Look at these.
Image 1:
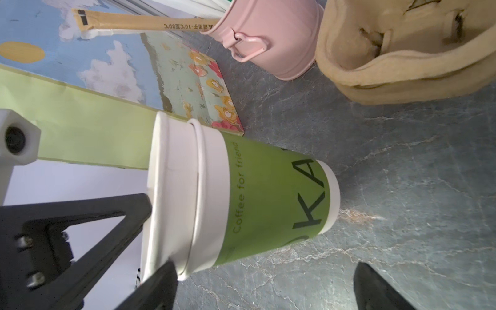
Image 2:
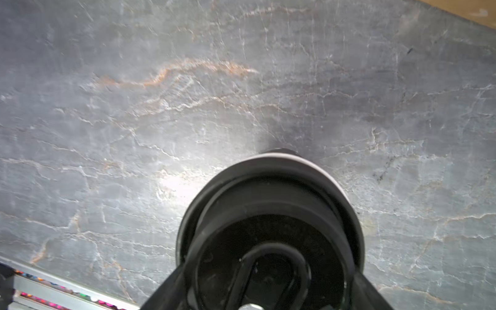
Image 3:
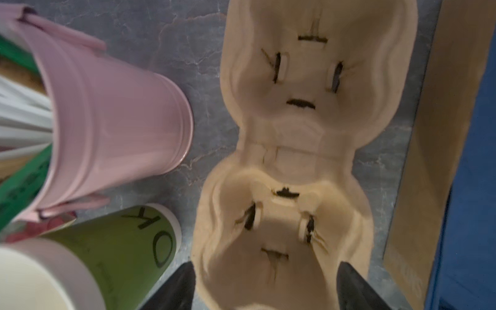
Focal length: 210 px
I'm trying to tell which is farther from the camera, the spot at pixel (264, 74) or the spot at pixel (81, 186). It's the spot at pixel (264, 74).
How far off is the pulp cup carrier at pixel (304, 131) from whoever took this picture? I'd say 4.7 in.
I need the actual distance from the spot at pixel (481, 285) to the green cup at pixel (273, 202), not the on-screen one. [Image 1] Looks like 5.4 in.
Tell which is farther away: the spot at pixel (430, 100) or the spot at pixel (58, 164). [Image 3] the spot at pixel (430, 100)
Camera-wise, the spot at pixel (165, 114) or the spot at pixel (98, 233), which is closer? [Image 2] Should be the spot at pixel (165, 114).
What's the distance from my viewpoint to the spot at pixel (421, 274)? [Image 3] Looks like 4.6 in.
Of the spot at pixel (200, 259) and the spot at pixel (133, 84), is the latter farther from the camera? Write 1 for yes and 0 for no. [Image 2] 1
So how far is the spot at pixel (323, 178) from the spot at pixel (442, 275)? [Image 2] approx 9.6 in
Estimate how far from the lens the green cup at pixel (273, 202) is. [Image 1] 4.7 in or so.
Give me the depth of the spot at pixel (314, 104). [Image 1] I'd say 9.1 in.
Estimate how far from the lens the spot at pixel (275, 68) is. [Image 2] Close to 8.0 in.
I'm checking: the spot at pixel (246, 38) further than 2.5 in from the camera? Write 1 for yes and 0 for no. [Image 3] 1
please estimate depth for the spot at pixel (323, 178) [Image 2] The depth is 3.3 in.
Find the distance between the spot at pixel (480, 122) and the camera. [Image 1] It's about 4.9 in away.
